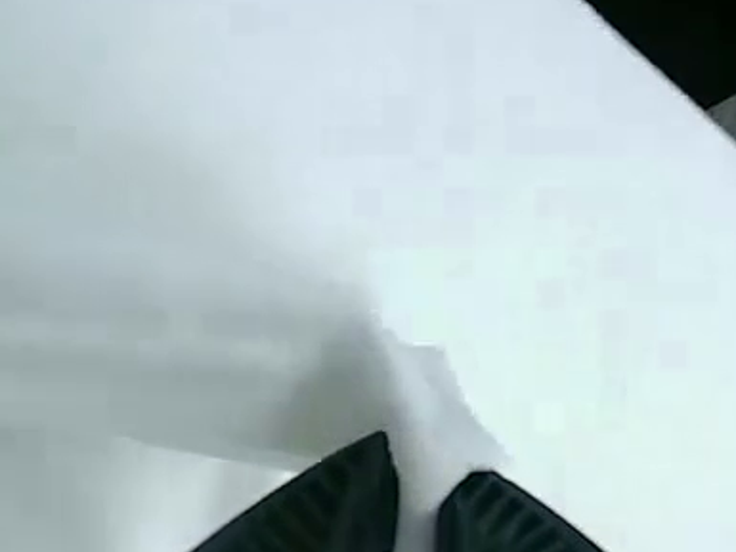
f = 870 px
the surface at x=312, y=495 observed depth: 116 mm
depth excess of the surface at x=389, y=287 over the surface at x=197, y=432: 28 mm
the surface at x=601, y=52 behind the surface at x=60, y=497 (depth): 69 mm
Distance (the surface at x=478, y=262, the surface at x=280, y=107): 59 mm
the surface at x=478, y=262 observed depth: 208 mm
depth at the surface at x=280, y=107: 204 mm
